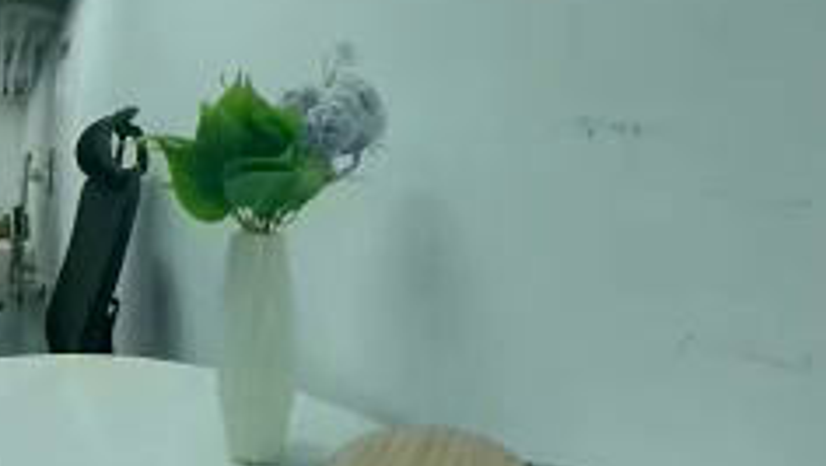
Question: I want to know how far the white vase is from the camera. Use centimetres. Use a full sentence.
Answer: The camera is separated from the white vase by 45 cm.

